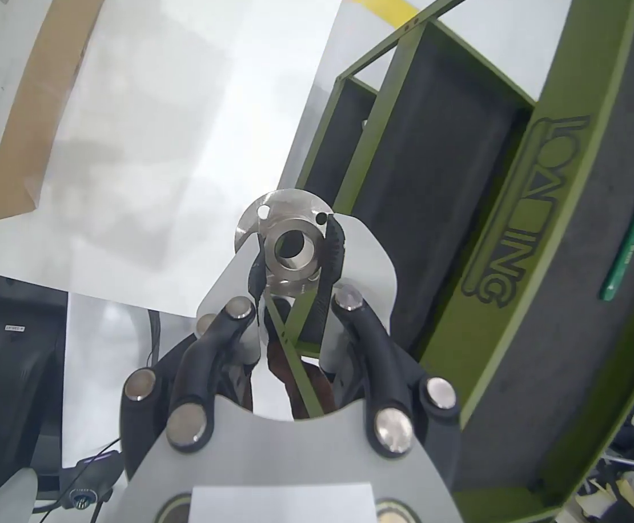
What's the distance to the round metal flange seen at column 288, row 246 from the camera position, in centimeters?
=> 13.5
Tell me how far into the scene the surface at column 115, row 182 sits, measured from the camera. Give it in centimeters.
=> 24.4
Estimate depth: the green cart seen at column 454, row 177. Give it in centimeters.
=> 60.2
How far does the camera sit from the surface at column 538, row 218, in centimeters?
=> 21.5
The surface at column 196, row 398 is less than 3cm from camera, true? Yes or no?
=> No
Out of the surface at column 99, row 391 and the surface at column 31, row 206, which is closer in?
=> surface at column 31, row 206
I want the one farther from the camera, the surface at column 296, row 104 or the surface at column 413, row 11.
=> surface at column 413, row 11
